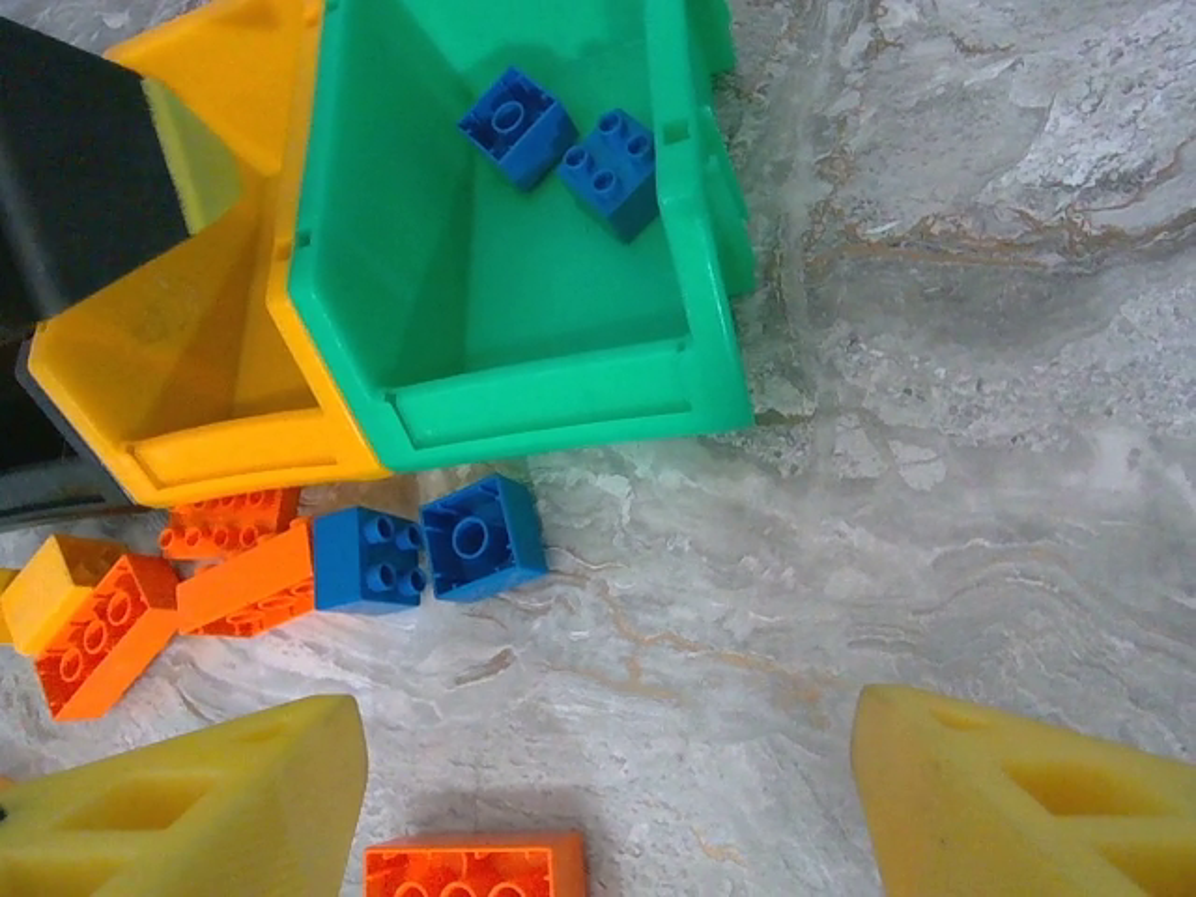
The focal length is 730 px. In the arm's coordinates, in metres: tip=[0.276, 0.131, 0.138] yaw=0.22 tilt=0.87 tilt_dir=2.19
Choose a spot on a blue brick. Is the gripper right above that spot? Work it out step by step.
Blue brick: at (483, 527)
Spot straight below the gripper: (796, 710)
Gap right in the picture: about -0.091 m
Gap up in the picture: about 0.058 m
Picture right, in the arm's axes = (cos(yaw), sin(yaw)) = (cos(0.22), sin(0.22)) = (0.976, 0.218)
Picture up, in the arm's axes = (-sin(yaw), cos(yaw)) = (-0.218, 0.976)
Move = gap right * picture right + gap up * picture up = -0.091 * (0.976, 0.218) + 0.058 * (-0.218, 0.976) = (-0.101, 0.037) m
Target = tip + move = (0.276, 0.131) + (-0.101, 0.037) = (0.175, 0.168) m
Length of the move = sqrt((-0.101)^2 + 0.037^2) = 0.108 m
Lined up (within 0.02 m)? 0.108 >= 0.02, so no
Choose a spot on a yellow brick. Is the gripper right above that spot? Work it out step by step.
Yellow brick: at (68, 565)
Spot straight below the gripper: (796, 710)
Gap right in the picture: about -0.281 m
Gap up in the picture: about 0.060 m
Picture right, in the arm's axes = (cos(yaw), sin(yaw)) = (cos(0.22), sin(0.22)) = (0.976, 0.218)
Picture up, in the arm's axes = (-sin(yaw), cos(yaw)) = (-0.218, 0.976)
Move = gap right * picture right + gap up * picture up = -0.281 * (0.976, 0.218) + 0.060 * (-0.218, 0.976) = (-0.287, -0.003) m
Target = tip + move = (0.276, 0.131) + (-0.287, -0.003) = (-0.011, 0.128) m
Length of the move = sqrt((-0.287)^2 + (-0.003)^2) = 0.287 m
Lined up (within 0.02 m)? 0.287 >= 0.02, so no
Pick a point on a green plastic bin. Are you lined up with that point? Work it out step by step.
Green plastic bin: at (483, 326)
Spot straight below the gripper: (796, 710)
Gap right in the picture: about -0.099 m
Gap up in the picture: about 0.137 m
Picture right, in the arm's axes = (cos(yaw), sin(yaw)) = (cos(0.22), sin(0.22)) = (0.976, 0.218)
Picture up, in the arm's axes = (-sin(yaw), cos(yaw)) = (-0.218, 0.976)
Move = gap right * picture right + gap up * picture up = -0.099 * (0.976, 0.218) + 0.137 * (-0.218, 0.976) = (-0.126, 0.112) m
Target = tip + move = (0.276, 0.131) + (-0.126, 0.112) = (0.150, 0.243) m
Length of the move = sqrt((-0.126)^2 + 0.112^2) = 0.169 m
Lined up (within 0.02 m)? 0.169 >= 0.02, so no
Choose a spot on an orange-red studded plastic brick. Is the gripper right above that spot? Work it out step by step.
Orange-red studded plastic brick: at (122, 626)
Spot straight below the gripper: (796, 710)
Gap right in the picture: about -0.258 m
Gap up in the picture: about 0.034 m
Picture right, in the arm's axes = (cos(yaw), sin(yaw)) = (cos(0.22), sin(0.22)) = (0.976, 0.218)
Picture up, in the arm's axes = (-sin(yaw), cos(yaw)) = (-0.218, 0.976)
Move = gap right * picture right + gap up * picture up = -0.258 * (0.976, 0.218) + 0.034 * (-0.218, 0.976) = (-0.259, -0.023) m
Target = tip + move = (0.276, 0.131) + (-0.259, -0.023) = (0.017, 0.108) m
Length of the move = sqrt((-0.259)^2 + (-0.023)^2) = 0.260 m
Lined up (within 0.02 m)? 0.260 >= 0.02, so no
